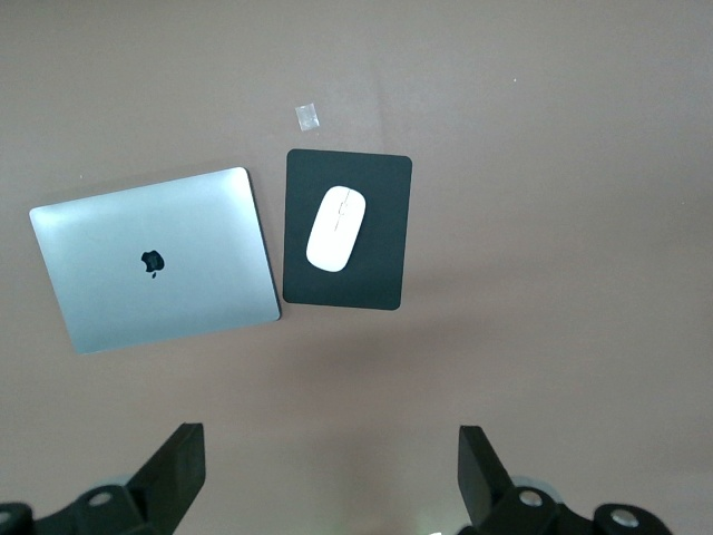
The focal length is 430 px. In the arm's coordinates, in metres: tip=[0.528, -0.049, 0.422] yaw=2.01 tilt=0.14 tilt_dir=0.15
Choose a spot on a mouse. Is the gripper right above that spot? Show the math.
Mouse: pixel (340, 214)
Where the gripper would land: (365, 247)
Gap right in the image ≈ -0.032 m
Gap up in the image ≈ 0.045 m
Image right, in the arm's axes = (cos(yaw), sin(yaw)) = (cos(2.01), sin(2.01)) = (-0.425, 0.905)
Image up, in the arm's axes = (-sin(yaw), cos(yaw)) = (-0.905, -0.425)
Move = gap right × image right + gap up × image up = -0.032 × (-0.425, 0.905) + 0.045 × (-0.905, -0.425) = (-0.027, -0.048) m
Goal = tip + move = (0.528, -0.049) + (-0.027, -0.048) = (0.501, -0.097) m
Length of the move = √((-0.027)² + (-0.048)²) = 0.055 m
Lined up (within 0.02 m)? 0.055 ≥ 0.02, so no
